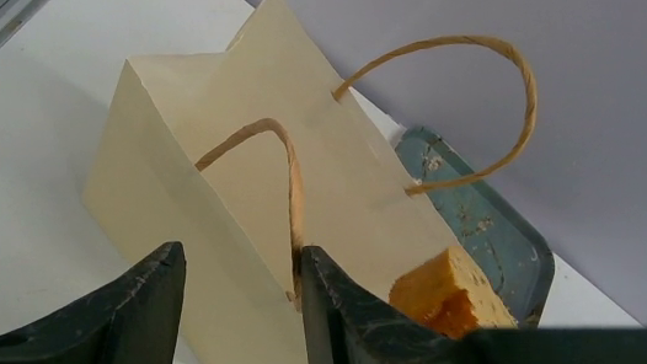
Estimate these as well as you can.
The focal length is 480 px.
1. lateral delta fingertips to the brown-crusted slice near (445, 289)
right: 67 millimetres
